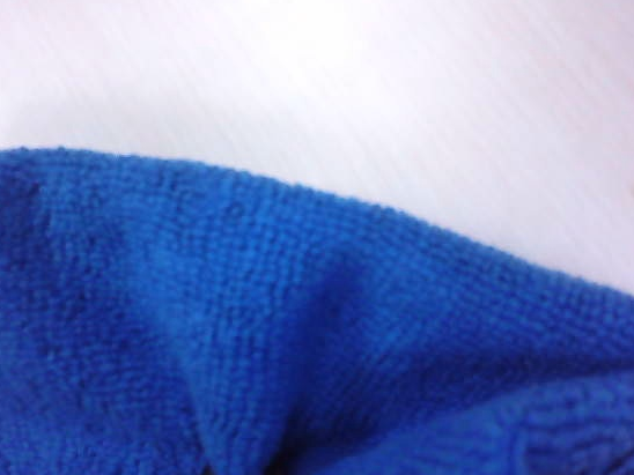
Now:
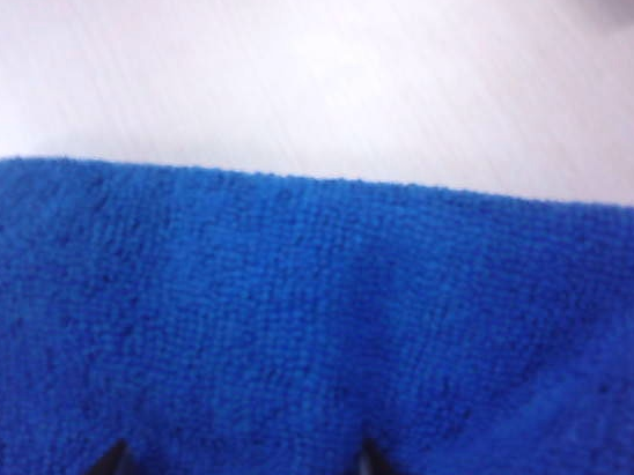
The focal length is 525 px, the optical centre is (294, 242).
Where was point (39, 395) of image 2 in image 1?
moved
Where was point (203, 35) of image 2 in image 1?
out of view
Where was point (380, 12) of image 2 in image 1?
out of view
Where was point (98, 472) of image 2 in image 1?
on the gripper
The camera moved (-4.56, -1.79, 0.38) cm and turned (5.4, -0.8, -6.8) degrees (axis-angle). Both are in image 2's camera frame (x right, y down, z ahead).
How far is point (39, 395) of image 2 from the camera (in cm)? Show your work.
Match in image 1: it moved, so can't triangulate
Depth ≈ 10.4 cm
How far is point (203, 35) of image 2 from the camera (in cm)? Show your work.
Match in image 1: out of view, so can't triangulate
Depth ≈ 13.4 cm
